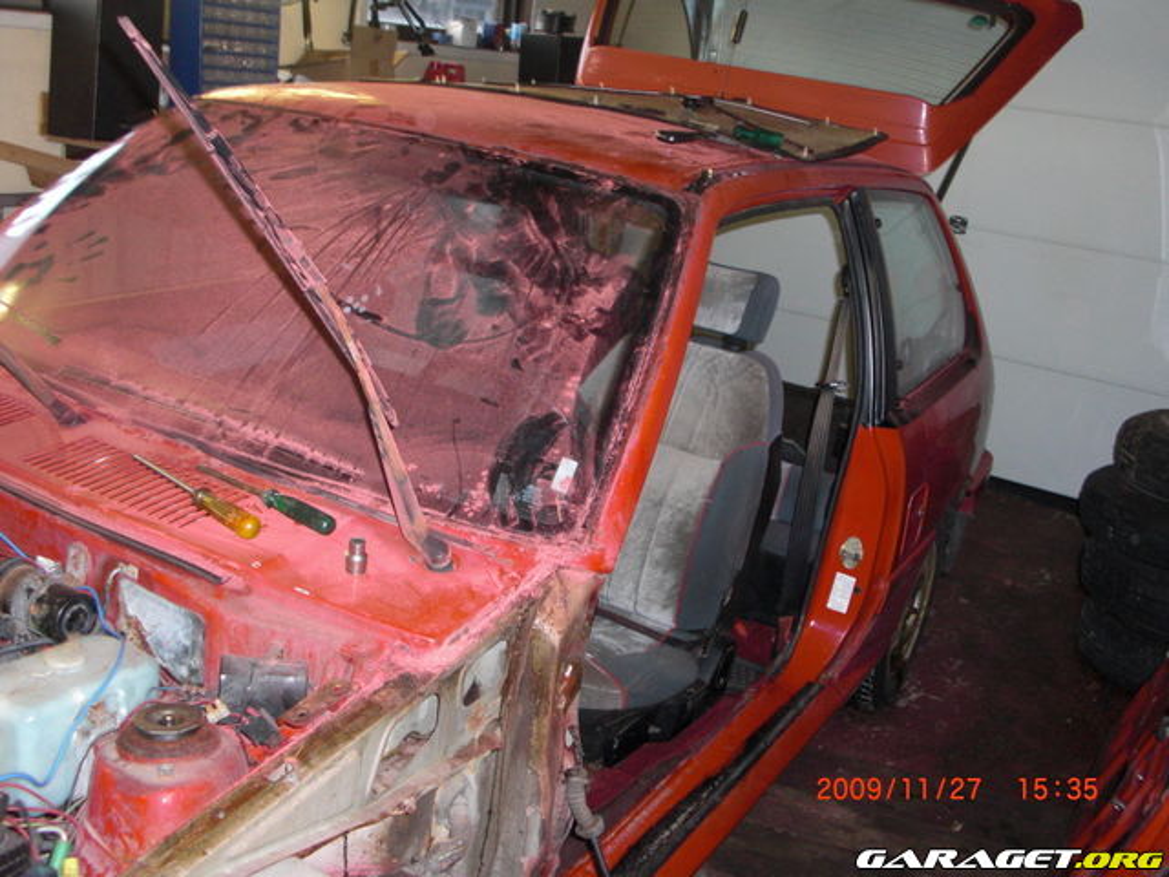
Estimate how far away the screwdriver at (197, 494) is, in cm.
150.7
